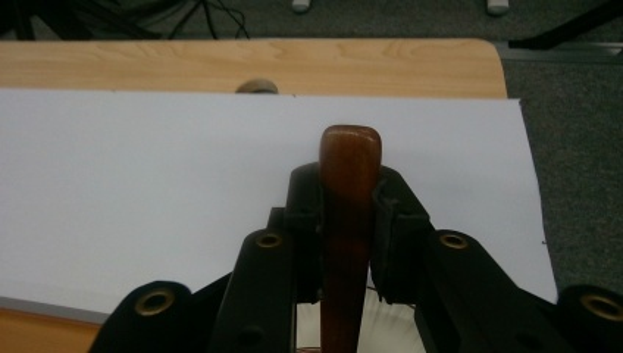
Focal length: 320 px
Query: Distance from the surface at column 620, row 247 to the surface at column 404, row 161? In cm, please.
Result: 95.7 centimeters.
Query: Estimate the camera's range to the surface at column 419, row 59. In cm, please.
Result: 33.9 centimeters.
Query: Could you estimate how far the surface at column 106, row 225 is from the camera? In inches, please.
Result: 10.7 inches.
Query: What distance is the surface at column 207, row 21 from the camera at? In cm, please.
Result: 139.0 centimeters.
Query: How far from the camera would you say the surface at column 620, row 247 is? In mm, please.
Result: 839 millimeters.
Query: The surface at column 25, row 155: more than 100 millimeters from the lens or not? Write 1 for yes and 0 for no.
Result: 1
